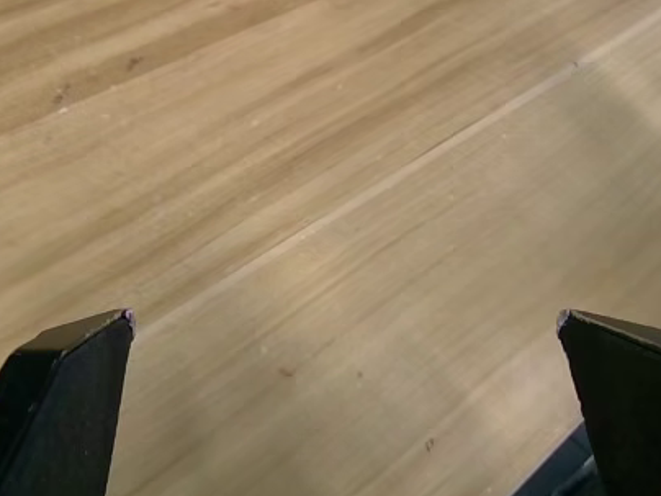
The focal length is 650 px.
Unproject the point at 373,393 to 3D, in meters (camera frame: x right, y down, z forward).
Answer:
(0.012, 0.041, 0.178)

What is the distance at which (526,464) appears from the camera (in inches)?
7.04

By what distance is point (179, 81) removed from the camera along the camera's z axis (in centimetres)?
21.9

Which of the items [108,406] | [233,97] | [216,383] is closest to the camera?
[108,406]

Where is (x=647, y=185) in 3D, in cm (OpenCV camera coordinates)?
(11.8, -2.3, 24.8)

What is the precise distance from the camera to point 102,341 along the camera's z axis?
88 millimetres

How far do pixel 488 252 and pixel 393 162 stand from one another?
44 mm

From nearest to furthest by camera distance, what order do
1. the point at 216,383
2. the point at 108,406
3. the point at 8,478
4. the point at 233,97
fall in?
the point at 8,478, the point at 108,406, the point at 216,383, the point at 233,97

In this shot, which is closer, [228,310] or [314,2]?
[228,310]

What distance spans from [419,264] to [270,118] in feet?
0.23

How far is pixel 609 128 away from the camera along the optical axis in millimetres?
260

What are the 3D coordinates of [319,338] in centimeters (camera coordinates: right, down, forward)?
(-0.3, 2.6, 18.2)

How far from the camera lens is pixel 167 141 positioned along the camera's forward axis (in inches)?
8.06

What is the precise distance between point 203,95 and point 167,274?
2.73 inches

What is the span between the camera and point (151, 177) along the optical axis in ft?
0.64

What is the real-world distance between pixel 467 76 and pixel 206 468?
17.7 cm

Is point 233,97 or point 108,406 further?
point 233,97

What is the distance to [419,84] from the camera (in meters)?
0.25

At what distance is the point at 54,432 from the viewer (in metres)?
0.07

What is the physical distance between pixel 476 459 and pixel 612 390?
0.305 feet

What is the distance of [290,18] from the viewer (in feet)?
0.81

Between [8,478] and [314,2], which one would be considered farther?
[314,2]
